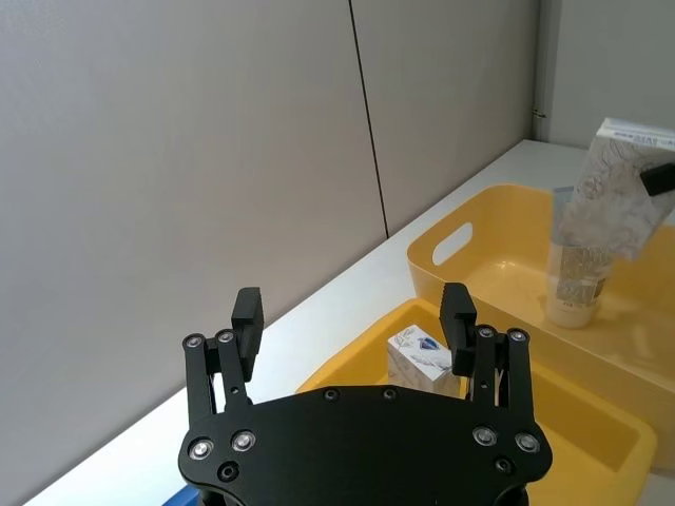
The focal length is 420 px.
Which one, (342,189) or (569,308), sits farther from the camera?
(342,189)

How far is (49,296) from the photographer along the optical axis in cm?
36.8

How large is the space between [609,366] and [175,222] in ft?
1.322

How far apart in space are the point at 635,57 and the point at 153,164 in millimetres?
746

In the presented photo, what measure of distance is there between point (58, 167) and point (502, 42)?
684 millimetres

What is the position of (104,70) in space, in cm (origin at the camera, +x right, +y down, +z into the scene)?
(-18.7, -14.9, 33.2)

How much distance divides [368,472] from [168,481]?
0.402 metres

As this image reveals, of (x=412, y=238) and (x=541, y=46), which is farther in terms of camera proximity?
(x=541, y=46)

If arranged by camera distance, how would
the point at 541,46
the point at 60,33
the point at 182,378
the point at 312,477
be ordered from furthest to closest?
the point at 541,46 → the point at 182,378 → the point at 60,33 → the point at 312,477

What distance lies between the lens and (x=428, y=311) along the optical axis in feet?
1.443

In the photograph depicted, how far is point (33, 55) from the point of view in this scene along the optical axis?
0.981 ft

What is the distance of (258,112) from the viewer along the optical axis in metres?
0.441

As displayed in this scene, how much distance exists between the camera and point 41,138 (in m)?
0.321

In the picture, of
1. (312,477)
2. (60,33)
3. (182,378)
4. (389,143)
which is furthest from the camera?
(389,143)

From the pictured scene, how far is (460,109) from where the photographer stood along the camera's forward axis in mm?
685

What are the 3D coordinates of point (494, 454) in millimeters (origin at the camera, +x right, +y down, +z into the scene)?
(40, 51, 103)

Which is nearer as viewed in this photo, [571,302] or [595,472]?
[595,472]

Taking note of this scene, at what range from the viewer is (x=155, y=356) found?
0.468 meters

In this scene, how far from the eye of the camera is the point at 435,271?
0.502 meters

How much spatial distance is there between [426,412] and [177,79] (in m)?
0.368

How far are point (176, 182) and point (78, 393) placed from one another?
0.785 ft

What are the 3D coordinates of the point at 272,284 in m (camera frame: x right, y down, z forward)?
(-0.084, 0.040, 0.548)

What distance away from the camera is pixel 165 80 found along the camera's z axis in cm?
36.6
